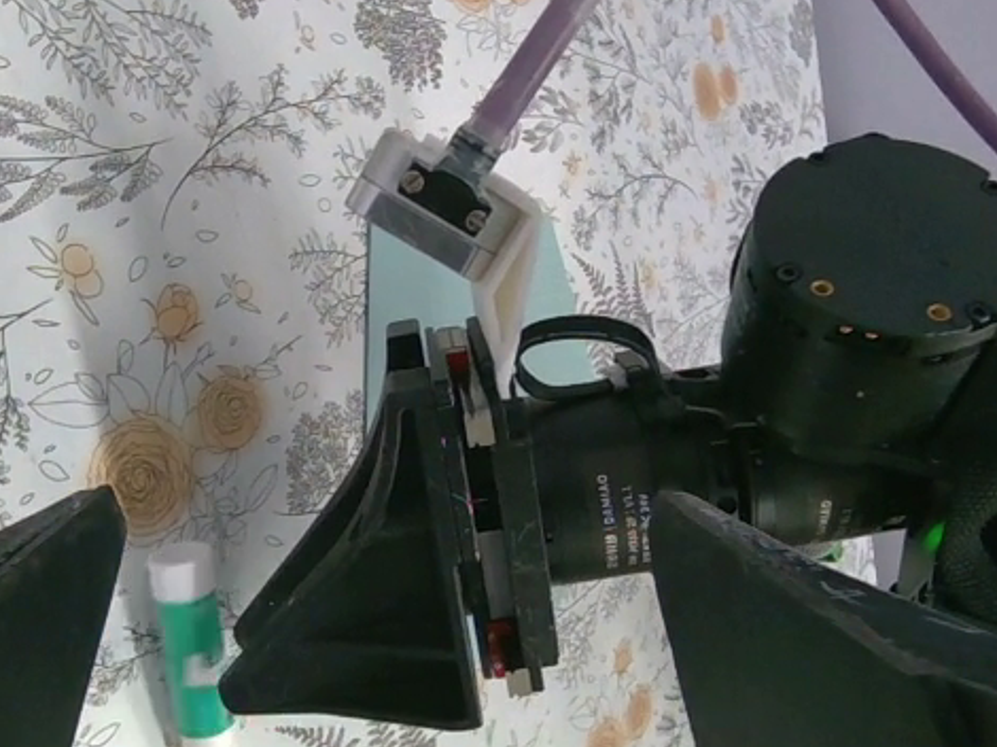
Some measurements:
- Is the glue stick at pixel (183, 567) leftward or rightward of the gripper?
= left
